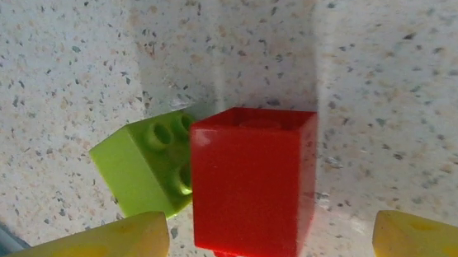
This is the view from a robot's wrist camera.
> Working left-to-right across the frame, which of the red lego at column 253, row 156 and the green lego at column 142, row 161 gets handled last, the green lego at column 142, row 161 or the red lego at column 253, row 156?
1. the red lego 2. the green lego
1
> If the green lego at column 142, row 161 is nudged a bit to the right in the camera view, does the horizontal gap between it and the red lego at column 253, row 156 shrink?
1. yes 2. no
1
